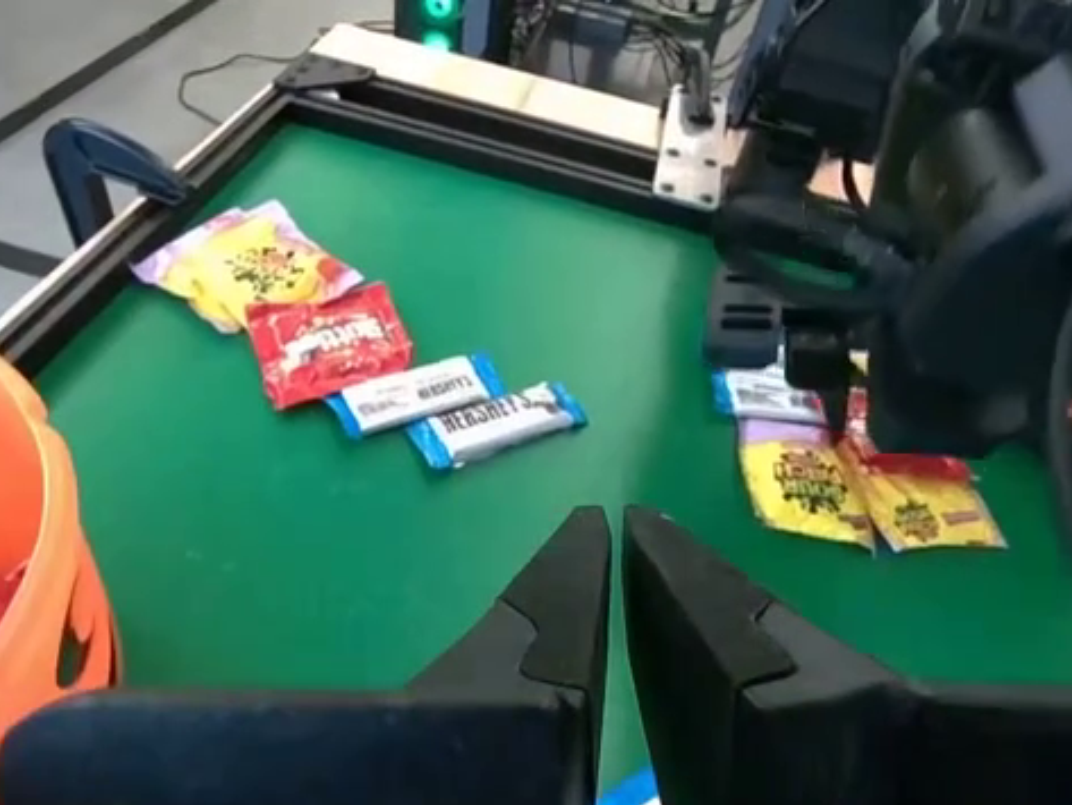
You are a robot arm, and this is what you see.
Query: After spinning the image a full circle, would the yellow packet located at (803, 488) lie right or left of centre?
Result: Right.
Query: If I exchange the positions of the yellow packet located at (803, 488) and the red packet located at (329, 343), which way does the red packet located at (329, 343) travel in this photo, left or right?
Result: Right.
